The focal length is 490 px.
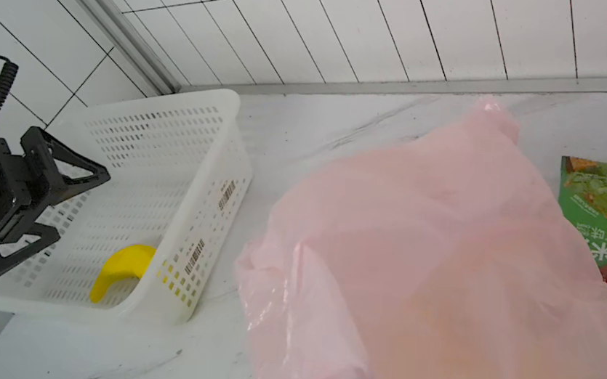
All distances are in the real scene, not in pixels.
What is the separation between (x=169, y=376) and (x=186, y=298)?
0.070 metres

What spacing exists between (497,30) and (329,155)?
0.238 metres

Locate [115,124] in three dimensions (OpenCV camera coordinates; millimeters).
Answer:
(-253, -88, 711)

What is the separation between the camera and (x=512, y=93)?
0.520 metres

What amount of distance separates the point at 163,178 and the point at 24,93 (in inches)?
8.98

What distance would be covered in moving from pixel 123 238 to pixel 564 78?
0.580 meters

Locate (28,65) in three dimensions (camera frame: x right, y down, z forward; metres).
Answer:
(-0.383, -0.169, 0.745)

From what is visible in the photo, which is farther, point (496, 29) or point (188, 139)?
point (188, 139)

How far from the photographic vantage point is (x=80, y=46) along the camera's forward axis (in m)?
0.799

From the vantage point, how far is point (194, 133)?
2.127 ft

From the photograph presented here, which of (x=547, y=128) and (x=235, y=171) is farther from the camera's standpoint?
(x=235, y=171)

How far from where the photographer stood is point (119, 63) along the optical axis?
0.852 m

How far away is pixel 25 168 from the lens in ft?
1.419

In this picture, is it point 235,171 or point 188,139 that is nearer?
point 235,171

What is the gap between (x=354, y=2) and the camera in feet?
1.859

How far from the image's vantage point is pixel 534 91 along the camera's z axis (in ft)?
1.685

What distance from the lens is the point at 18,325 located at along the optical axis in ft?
2.299

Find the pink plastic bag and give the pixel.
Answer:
(488, 311)
